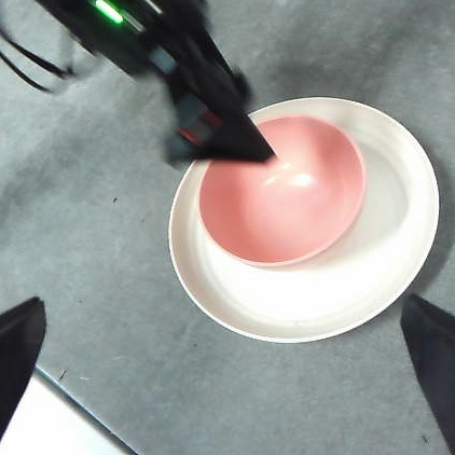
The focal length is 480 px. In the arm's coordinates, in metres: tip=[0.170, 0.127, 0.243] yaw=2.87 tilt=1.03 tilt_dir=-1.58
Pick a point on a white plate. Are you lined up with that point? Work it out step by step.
White plate: pixel (320, 298)
Spot straight below the gripper: (369, 439)
Gap right in the image ≈ -0.017 m
Gap up in the image ≈ 0.089 m
Image right, in the arm's axes = (cos(yaw), sin(yaw)) = (cos(2.87), sin(2.87)) = (-0.963, 0.268)
Image up, in the arm's axes = (-sin(yaw), cos(yaw)) = (-0.268, -0.963)
Move = gap right · image right + gap up · image up = -0.017 · (-0.963, 0.268) + 0.089 · (-0.268, -0.963) = (-0.007, -0.090) m
Goal = tip + move = (0.170, 0.127) + (-0.007, -0.090) = (0.163, 0.037) m
Length of the move = √((-0.007)² + (-0.090)²) = 0.090 m
Lined up (within 0.02 m)? 0.090 ≥ 0.02, so no
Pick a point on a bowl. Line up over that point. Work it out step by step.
Bowl: pixel (277, 211)
Spot straight below the gripper: (369, 439)
Gap right in the image ≈ -0.042 m
Gap up in the image ≈ 0.163 m
Image right, in the arm's axes = (cos(yaw), sin(yaw)) = (cos(2.87), sin(2.87)) = (-0.963, 0.268)
Image up, in the arm's axes = (-sin(yaw), cos(yaw)) = (-0.268, -0.963)
Move = gap right · image right + gap up · image up = -0.042 · (-0.963, 0.268) + 0.163 · (-0.268, -0.963) = (-0.003, -0.168) m
Goal = tip + move = (0.170, 0.127) + (-0.003, -0.168) = (0.167, -0.041) m
Length of the move = √((-0.003)² + (-0.168)²) = 0.168 m
Lined up before the move (within 0.02 m)? 0.168 ≥ 0.02, so no
